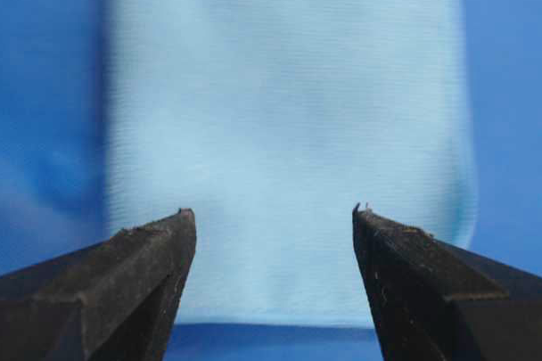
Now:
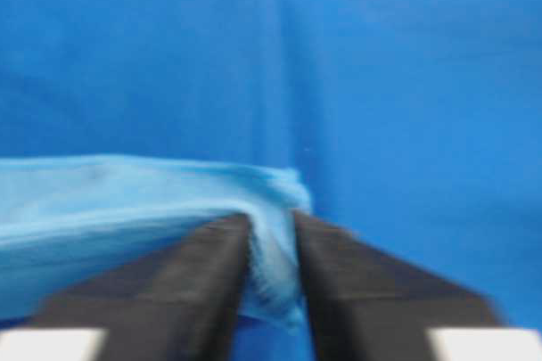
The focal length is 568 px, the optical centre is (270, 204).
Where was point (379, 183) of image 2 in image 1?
out of view
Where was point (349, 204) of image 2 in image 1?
out of view
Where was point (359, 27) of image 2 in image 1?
out of view
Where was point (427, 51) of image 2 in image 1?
out of view
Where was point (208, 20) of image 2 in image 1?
out of view
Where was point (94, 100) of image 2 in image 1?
out of view
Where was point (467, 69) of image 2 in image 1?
out of view
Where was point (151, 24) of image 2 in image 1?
out of view
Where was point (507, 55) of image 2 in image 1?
out of view
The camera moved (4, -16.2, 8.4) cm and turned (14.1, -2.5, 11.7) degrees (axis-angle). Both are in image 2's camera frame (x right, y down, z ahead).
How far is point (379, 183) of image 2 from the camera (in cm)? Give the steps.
In image 1: out of view, so can't triangulate
Depth ~ 24.5 cm
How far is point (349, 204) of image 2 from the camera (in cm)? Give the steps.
In image 1: out of view, so can't triangulate
Depth ~ 24.0 cm
